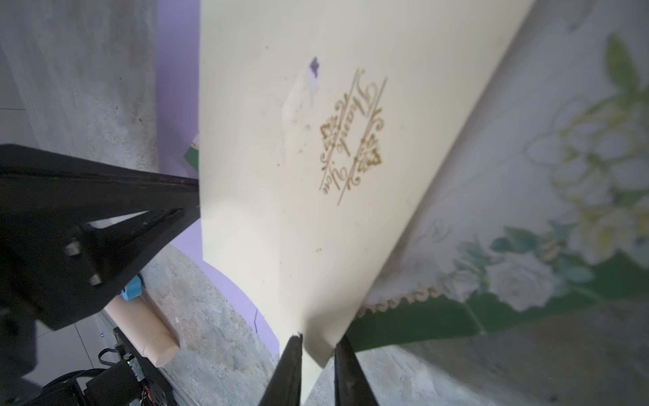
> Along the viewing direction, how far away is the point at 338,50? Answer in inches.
2.7in
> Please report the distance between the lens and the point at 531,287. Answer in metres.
0.064m
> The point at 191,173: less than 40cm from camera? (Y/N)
Y
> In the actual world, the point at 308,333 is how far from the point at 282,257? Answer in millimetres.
36mm
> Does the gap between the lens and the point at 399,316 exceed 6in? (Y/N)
N
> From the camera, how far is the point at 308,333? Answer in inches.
4.3in
